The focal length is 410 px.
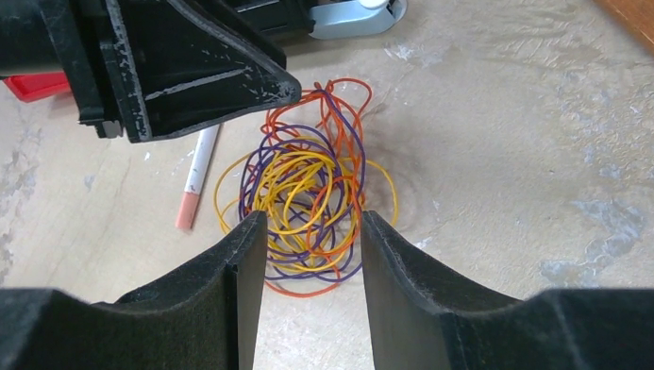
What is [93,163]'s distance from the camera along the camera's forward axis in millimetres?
406

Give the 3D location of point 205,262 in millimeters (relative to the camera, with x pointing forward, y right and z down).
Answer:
(94, -28, 18)

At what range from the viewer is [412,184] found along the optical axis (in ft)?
0.845

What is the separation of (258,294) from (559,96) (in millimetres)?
201

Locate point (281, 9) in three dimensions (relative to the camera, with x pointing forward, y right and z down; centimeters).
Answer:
(27.5, -3.1, -11.9)

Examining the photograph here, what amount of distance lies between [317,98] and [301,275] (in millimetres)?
126

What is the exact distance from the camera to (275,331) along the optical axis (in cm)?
28.4

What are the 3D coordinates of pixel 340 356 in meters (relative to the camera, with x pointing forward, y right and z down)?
(0.261, 0.008, 0.108)

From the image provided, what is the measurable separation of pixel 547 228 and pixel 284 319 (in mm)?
174

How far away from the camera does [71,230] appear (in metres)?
0.406

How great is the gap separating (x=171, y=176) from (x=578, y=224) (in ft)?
0.991

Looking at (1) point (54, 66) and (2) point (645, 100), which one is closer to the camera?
(1) point (54, 66)

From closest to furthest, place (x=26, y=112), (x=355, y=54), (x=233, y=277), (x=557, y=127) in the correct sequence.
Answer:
(x=233, y=277) → (x=557, y=127) → (x=355, y=54) → (x=26, y=112)

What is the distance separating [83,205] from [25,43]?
0.290 m

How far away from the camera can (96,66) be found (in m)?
0.161

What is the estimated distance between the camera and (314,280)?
0.277 meters

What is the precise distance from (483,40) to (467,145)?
0.220 ft

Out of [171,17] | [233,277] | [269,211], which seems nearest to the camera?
[233,277]

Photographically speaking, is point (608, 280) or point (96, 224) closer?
point (608, 280)

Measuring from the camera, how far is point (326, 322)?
26.9cm

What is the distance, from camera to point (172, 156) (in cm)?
35.7

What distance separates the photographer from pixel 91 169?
1.334ft

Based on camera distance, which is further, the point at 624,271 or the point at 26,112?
the point at 26,112
